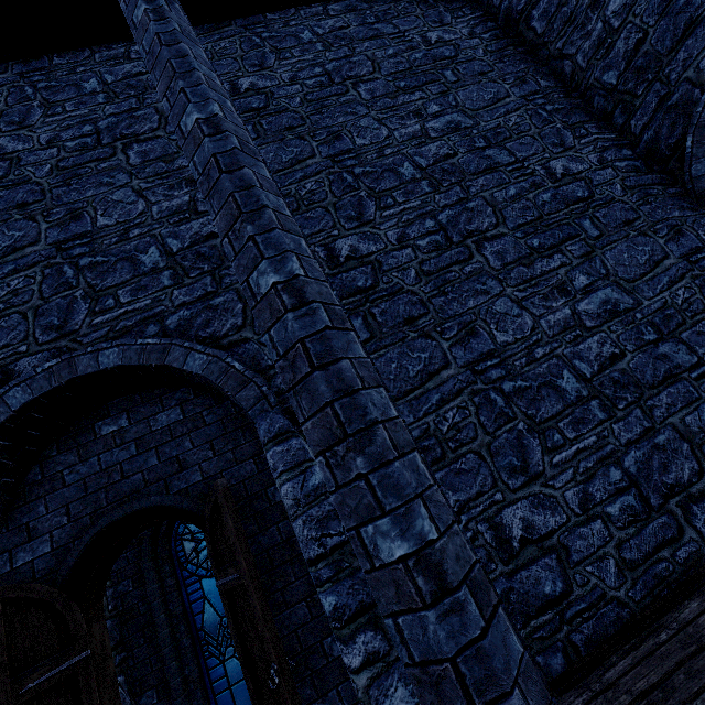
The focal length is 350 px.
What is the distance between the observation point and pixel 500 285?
4277mm

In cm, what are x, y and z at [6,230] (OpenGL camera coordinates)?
(-413, 145, -420)

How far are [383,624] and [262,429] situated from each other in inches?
72.8

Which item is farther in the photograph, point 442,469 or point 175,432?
point 175,432

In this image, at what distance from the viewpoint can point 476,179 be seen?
4.96m

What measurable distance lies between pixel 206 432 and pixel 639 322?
5249 mm

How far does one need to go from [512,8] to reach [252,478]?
28.9 feet

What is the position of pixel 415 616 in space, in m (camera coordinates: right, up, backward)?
(0.26, -1.09, -1.45)

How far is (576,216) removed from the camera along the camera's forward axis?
480 cm

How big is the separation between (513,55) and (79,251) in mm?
7530

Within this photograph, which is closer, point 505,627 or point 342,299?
point 505,627

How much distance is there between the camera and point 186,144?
2.55 metres

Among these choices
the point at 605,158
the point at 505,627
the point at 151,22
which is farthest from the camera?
the point at 605,158

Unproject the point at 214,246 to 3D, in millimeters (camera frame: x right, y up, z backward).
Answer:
(-1676, 1289, -4273)

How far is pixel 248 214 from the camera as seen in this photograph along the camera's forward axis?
2.18 metres

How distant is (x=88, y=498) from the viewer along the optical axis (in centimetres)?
373

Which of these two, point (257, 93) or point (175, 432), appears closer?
point (175, 432)

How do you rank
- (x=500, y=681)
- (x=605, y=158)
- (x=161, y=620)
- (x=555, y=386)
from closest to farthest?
(x=500, y=681) < (x=555, y=386) < (x=161, y=620) < (x=605, y=158)

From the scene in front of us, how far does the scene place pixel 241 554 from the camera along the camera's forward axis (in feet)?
10.3

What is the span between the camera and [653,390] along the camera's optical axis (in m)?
3.85

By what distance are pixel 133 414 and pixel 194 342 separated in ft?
4.06

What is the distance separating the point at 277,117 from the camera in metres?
5.24

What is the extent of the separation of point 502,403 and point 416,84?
210 inches
